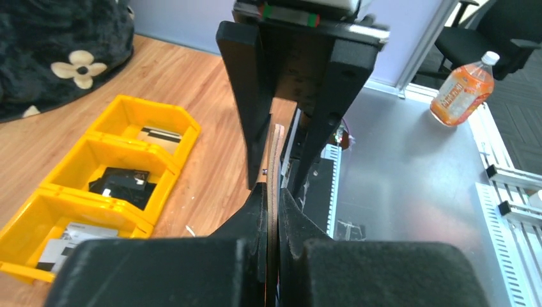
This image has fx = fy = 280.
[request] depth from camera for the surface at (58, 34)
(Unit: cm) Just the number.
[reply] 55.3
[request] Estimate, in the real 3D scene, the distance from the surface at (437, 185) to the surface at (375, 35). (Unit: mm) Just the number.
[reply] 628
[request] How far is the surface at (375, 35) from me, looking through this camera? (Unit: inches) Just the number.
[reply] 5.1
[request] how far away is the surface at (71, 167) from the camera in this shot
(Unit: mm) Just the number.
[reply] 477
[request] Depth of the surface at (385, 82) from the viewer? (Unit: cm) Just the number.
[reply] 87.1
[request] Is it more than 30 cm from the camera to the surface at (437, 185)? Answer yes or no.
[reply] yes
